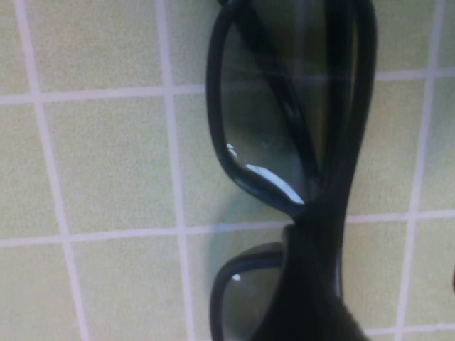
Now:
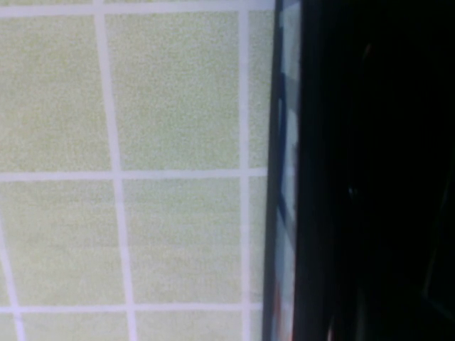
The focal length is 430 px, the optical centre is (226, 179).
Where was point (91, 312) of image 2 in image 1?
out of view
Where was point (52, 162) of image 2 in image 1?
out of view
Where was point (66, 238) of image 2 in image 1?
out of view
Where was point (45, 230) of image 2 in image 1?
out of view
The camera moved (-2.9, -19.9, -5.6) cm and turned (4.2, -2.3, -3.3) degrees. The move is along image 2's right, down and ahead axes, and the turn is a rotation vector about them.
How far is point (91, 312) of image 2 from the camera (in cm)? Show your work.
Same point in image 1: out of view, so can't triangulate
Depth ≈ 15.1 cm
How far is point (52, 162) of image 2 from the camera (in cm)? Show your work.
Same point in image 1: out of view, so can't triangulate
Depth ≈ 13.4 cm
